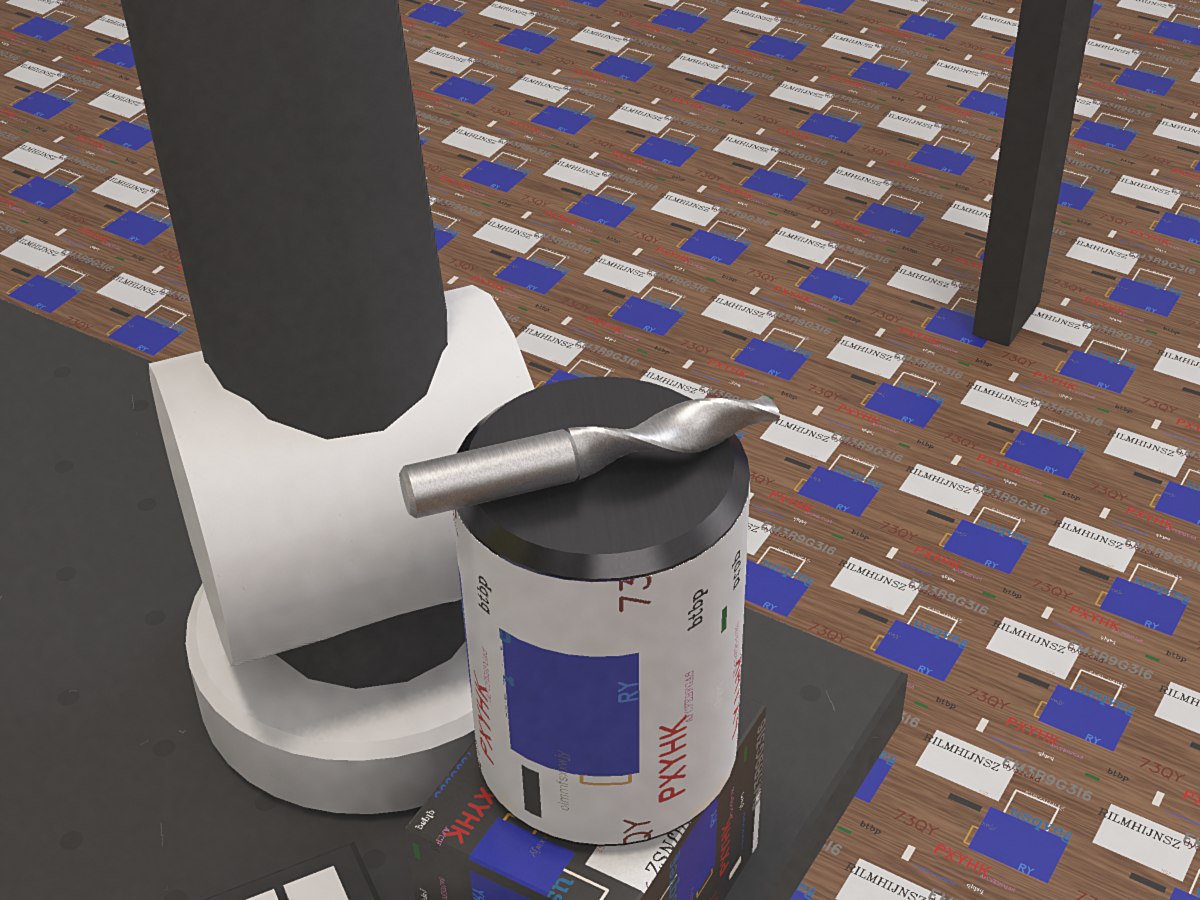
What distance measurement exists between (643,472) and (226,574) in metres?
0.142

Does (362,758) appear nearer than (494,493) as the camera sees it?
No

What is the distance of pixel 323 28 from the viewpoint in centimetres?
46.4

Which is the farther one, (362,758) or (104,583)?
(104,583)

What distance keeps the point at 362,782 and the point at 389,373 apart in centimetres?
13.8

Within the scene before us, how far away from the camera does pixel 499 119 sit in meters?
2.318

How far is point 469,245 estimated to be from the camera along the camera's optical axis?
2102 millimetres

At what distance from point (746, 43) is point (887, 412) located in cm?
80.3

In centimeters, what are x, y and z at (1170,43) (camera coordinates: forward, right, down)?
(243.8, 78.1, -55.6)

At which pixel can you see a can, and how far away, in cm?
(606,623), 42.2 cm

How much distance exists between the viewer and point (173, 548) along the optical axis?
0.676 m

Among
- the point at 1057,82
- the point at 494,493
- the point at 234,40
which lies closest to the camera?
the point at 494,493

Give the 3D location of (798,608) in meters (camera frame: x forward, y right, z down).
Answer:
(1.648, 0.184, 0.147)

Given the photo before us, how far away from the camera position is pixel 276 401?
0.511 metres

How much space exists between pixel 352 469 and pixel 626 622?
0.126 m

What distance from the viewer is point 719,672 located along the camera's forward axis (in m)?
0.456

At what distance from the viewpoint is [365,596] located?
1.745 feet

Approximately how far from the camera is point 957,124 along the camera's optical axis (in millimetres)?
2288
